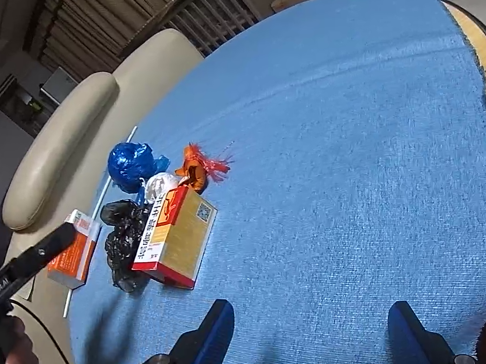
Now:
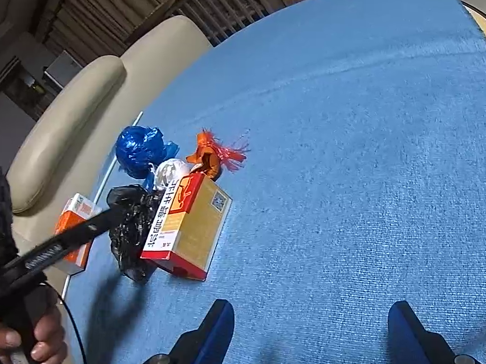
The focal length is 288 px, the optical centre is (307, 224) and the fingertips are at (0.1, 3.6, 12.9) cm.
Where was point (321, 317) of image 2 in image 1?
[296, 321]
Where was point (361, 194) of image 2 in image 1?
[334, 199]
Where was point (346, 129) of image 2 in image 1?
[323, 135]
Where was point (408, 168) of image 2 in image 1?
[380, 171]
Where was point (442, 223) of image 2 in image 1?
[414, 223]
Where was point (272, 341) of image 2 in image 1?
[253, 345]
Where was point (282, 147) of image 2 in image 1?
[264, 157]
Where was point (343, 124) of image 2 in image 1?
[321, 131]
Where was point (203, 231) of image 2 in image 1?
[189, 242]
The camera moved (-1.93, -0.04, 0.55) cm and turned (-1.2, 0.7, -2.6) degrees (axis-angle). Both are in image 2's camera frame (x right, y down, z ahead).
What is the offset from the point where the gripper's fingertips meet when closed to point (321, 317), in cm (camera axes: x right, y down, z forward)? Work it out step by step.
Match in image 1: (296, 321)
Lens distortion: small
Without the rotation = (296, 321) rotated by (1.2, -0.7, 2.6) degrees = (288, 314)
Parallax in x = 288 - 321 = -33 px
Pixels from centre = 288 - 307 = -19 px
Depth = (focal length * move right - pixels from centre * move ahead) / parallax = (288 * (-1.93) - (-19) * 0.55) / (-33) = (-555.84 - (-10.45)) / (-33) = -545.39 / (-33) = 16.5 cm
Right of the camera ~ 0.9 cm
Down from the camera ~ 5.5 cm
From the fingertips = (right, down, depth) - fingertips = (0.9, 5.5, 16.5) - (0.1, 3.6, 12.9) = (0.8, 1.9, 3.6) cm
Is that point where the fingertips would close? no
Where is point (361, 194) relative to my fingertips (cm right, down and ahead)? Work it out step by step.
Match in image 1: (334, 199)
Lens distortion: small
Without the rotation = (334, 199) rotated by (1.2, -0.7, 2.6) degrees = (332, 194)
Parallax in x = 332 - 361 = -29 px
Pixels from centre = 332 - 307 = 25 px
Depth = (focal length * move right - pixels from centre * move ahead) / parallax = (288 * (-1.93) - 25 * 0.55) / (-29) = (-555.84 - 13.75) / (-29) = -569.59 / (-29) = 19.6 cm
Right of the camera = (x - centre x) * depth / focal length = (361 - 307) * 19.6 / 288 = 3.7 cm
Down from the camera = (y - centre y) * depth / focal length = (194 - 224) * 19.6 / 288 = -2.0 cm
From the fingertips = (right, down, depth) - fingertips = (3.7, -2.0, 19.6) - (0.1, 3.6, 12.9) = (3.6, -5.6, 6.7) cm
Is that point where the fingertips would close? no
